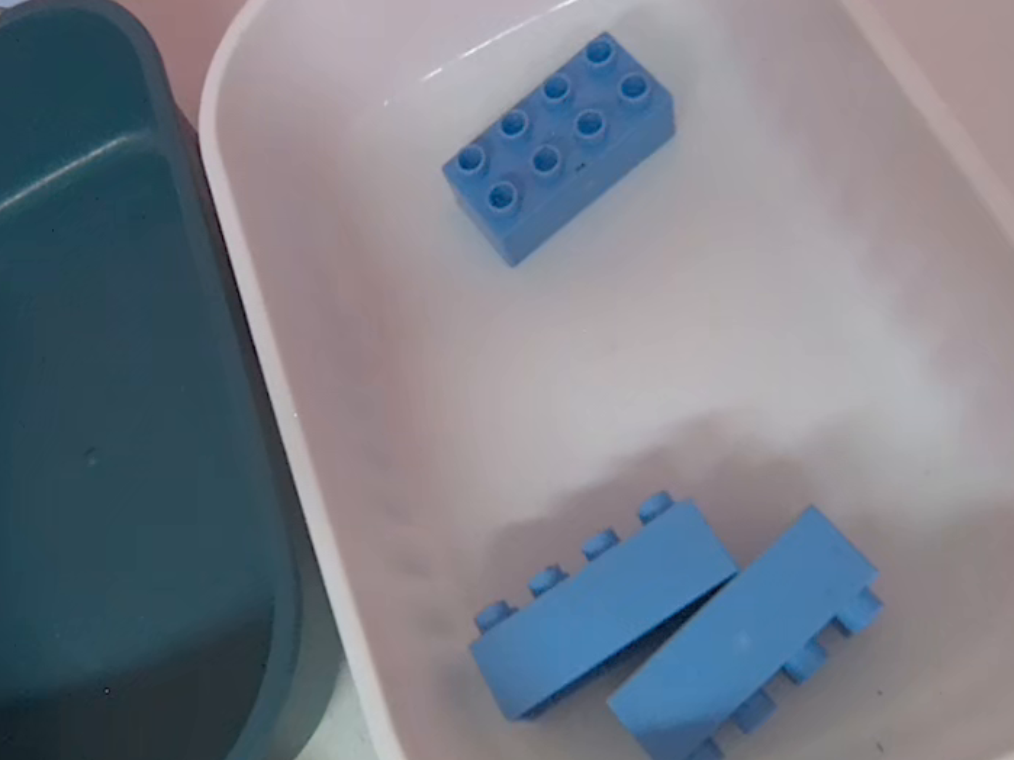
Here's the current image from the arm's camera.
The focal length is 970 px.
Q: Which thirds line would the white container at (794,331) have to cross the centre of the frame to reach: left or right?
A: right B: left
A: B
Q: Suppose the image is mirrored across its vertical midline. Is the dark blue container at (29,596) then left or right of centre?
A: right B: left
A: A
